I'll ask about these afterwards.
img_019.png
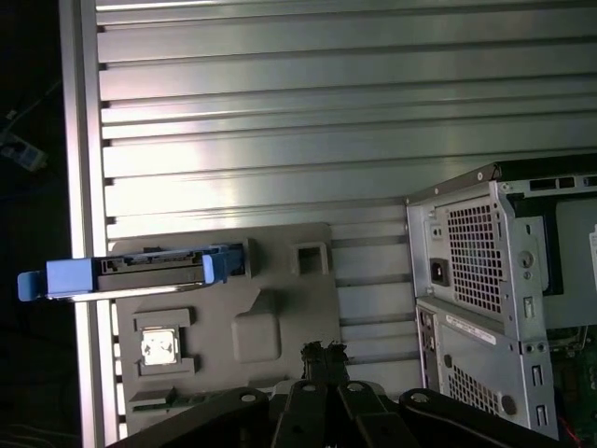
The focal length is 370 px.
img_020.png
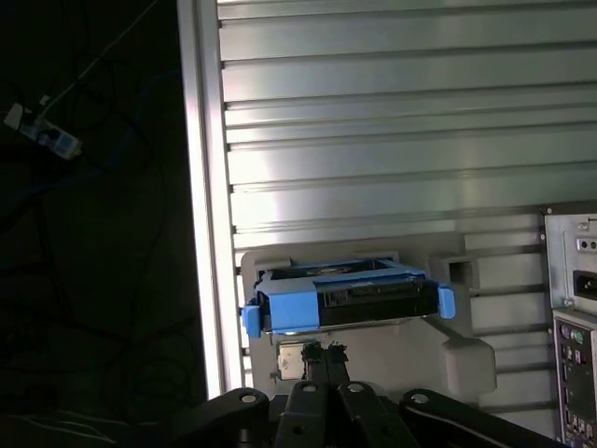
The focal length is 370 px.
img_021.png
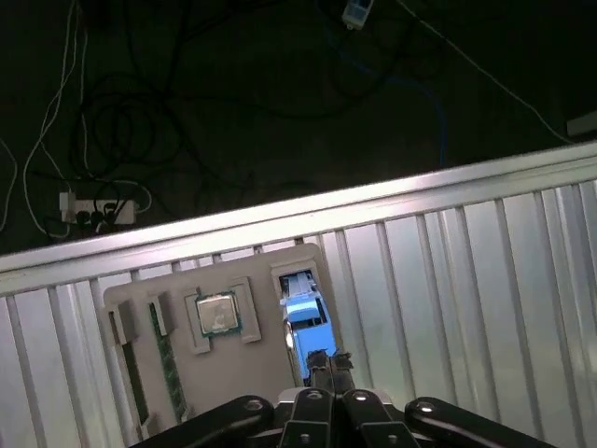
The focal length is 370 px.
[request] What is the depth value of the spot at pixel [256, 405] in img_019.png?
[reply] 10.6 cm
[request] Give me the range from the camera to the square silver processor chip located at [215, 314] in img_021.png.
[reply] 32.9 cm
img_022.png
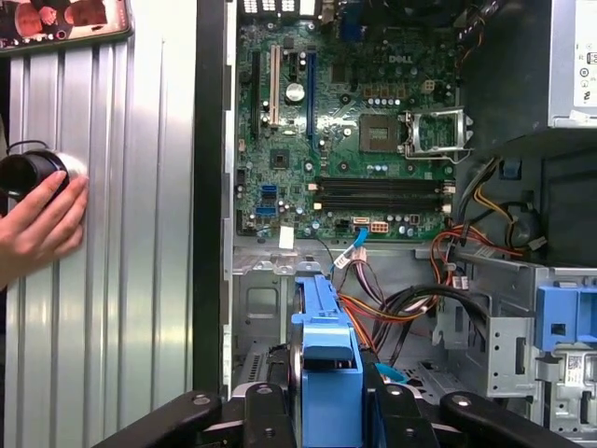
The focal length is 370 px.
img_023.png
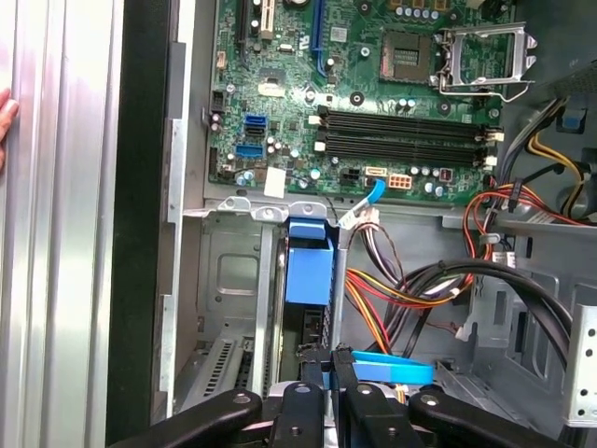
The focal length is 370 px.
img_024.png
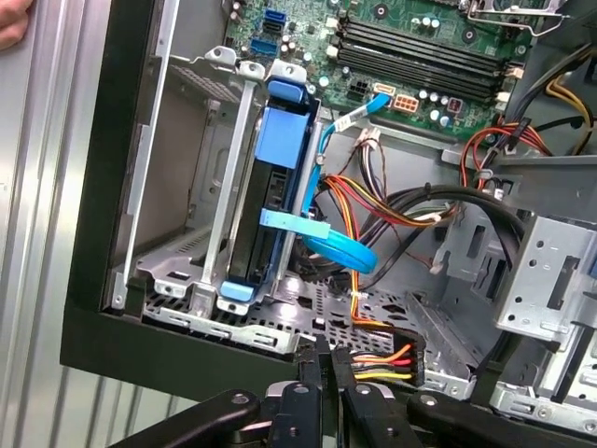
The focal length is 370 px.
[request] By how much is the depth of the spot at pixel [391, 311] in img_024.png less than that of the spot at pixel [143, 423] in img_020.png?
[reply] 86.0 cm
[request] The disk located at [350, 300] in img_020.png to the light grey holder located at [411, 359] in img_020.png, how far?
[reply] 19.2 cm
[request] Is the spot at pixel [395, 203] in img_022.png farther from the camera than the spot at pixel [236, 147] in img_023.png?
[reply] yes
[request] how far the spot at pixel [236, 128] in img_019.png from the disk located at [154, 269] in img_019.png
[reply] 20.3 cm
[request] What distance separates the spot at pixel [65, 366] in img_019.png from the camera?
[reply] 114.0 cm
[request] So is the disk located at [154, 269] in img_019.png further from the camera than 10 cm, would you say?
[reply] yes
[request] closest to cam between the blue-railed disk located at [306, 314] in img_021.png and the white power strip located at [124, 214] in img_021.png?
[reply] the blue-railed disk
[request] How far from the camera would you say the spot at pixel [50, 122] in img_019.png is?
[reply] 116.4 cm
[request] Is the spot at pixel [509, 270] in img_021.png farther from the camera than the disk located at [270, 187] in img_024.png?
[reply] yes
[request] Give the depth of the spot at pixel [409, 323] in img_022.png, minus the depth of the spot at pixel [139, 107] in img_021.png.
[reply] -71.0 cm
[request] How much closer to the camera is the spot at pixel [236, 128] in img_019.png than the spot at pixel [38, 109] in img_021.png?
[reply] 76.2 cm
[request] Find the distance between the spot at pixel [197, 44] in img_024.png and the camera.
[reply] 26.9 cm
